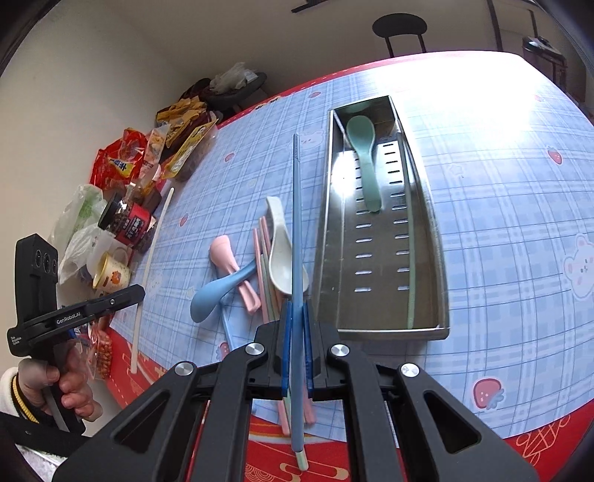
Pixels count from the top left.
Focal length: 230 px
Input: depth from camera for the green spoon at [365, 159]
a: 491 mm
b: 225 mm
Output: b: 225 mm
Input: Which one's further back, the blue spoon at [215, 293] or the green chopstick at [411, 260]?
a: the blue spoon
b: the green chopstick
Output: a: the blue spoon
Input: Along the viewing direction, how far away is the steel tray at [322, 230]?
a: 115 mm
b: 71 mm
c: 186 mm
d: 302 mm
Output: c: 186 mm
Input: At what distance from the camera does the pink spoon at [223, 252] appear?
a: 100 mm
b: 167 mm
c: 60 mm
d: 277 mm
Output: d: 277 mm
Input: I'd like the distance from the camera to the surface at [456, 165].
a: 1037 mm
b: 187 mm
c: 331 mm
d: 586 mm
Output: b: 187 mm
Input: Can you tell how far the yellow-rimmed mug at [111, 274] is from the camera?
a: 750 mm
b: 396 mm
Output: b: 396 mm
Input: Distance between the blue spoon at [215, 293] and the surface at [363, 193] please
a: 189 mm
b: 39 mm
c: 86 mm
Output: a: 189 mm
